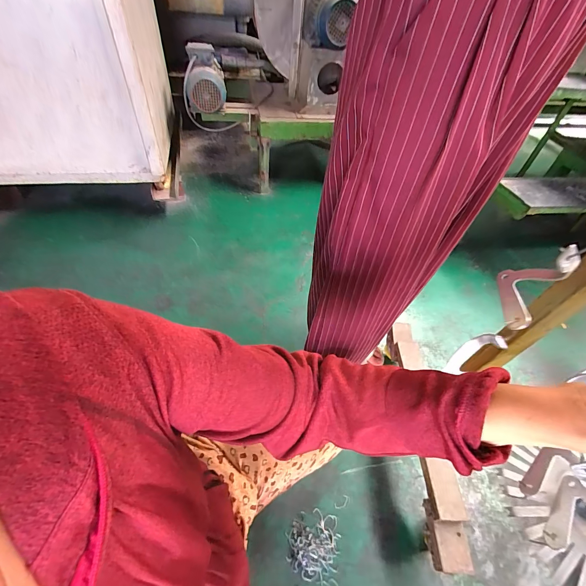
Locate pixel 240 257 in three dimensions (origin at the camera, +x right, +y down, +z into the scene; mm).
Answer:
(-217, -146, 1232)

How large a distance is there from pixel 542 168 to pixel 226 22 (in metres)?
2.020

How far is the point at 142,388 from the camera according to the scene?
185mm

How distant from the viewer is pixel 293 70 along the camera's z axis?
1.406 metres

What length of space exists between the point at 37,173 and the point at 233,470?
1.273m

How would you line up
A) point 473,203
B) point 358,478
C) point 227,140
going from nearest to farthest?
point 473,203
point 358,478
point 227,140

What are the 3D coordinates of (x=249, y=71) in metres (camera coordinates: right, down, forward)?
(-0.241, -1.235, 1.657)

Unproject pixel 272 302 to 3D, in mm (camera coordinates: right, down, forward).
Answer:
(-74, 34, 1072)

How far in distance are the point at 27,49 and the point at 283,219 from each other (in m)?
0.977

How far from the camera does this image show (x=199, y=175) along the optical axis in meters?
1.597

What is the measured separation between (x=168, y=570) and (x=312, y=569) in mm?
583

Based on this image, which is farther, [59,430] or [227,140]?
[227,140]

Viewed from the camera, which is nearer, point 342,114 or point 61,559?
point 61,559

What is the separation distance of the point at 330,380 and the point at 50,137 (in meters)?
1.306

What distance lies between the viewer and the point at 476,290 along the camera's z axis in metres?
1.246

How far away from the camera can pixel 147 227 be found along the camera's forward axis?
1.354 meters

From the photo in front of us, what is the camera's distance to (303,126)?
130.7 cm

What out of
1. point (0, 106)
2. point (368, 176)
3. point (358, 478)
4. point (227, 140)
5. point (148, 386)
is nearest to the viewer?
point (148, 386)

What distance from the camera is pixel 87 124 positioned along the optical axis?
1.015 metres

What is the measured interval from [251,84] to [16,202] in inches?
51.76

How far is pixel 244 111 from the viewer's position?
129.3cm

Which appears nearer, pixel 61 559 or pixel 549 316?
pixel 61 559

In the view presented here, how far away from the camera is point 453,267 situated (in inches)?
50.55
